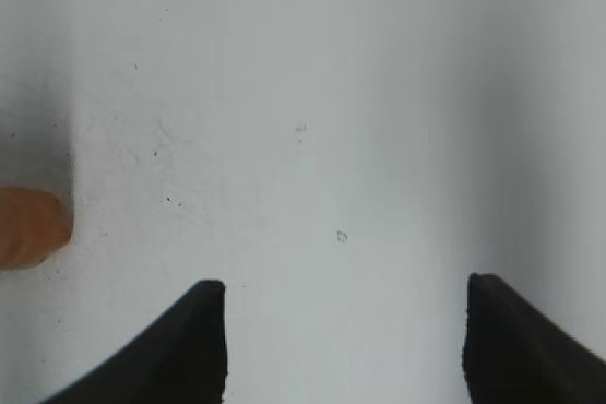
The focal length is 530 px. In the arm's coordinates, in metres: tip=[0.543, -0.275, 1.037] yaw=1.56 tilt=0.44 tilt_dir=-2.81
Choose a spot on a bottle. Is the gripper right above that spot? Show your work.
Bottle: pixel (35, 222)
Going straight down, the gripper lands at: (396, 238)
Gap right in the picture ≈ -0.243 m
Gap up in the picture ≈ 0.011 m
Picture right, in the arm's axes = (cos(yaw), sin(yaw)) = (cos(1.56), sin(1.56)) = (0.011, 1.000)
Picture up, in the arm's axes = (-sin(yaw), cos(yaw)) = (-1.000, 0.011)
Move = gap right · picture right + gap up · picture up = -0.243 · (0.011, 1.000) + 0.011 · (-1.000, 0.011) = (-0.014, -0.243) m
Target = tip + move = (0.543, -0.275) + (-0.014, -0.243) = (0.529, -0.518) m
Distance to move = √((-0.014)² + (-0.243)²) = 0.243 m
Lined up (within 0.02 m)? 0.243 ≥ 0.02, so no
